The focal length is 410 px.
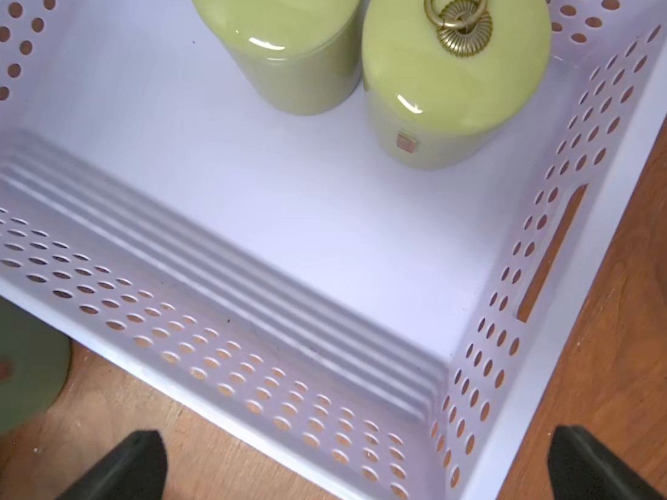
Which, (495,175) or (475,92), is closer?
(475,92)

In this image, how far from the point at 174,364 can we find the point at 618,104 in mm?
229

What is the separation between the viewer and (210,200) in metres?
0.260

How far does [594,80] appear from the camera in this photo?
21.2cm

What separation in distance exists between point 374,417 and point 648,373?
0.535ft

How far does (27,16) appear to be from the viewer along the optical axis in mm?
243

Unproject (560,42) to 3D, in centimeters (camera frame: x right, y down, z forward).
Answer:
(13.4, -11.5, 22.5)

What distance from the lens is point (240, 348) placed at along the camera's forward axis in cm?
23.0

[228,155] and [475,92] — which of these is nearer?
[475,92]

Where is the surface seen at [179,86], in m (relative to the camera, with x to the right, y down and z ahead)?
(-0.097, -0.098, 0.262)

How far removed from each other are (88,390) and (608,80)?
0.342m

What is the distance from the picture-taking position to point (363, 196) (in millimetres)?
249

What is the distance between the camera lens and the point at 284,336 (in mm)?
255

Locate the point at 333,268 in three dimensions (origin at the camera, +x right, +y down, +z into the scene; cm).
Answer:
(0.1, 1.0, 25.1)

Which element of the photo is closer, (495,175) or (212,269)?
(495,175)

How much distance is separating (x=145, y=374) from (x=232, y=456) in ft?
0.351

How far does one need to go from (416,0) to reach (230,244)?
16.7cm

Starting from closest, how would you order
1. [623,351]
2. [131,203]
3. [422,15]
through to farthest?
[422,15] < [623,351] < [131,203]

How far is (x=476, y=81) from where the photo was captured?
15.6 cm

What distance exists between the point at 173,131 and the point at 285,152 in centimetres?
7.2

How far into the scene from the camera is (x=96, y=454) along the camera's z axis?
0.889 ft

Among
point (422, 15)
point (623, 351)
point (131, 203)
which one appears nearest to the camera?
point (422, 15)

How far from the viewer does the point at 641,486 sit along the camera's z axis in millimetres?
73
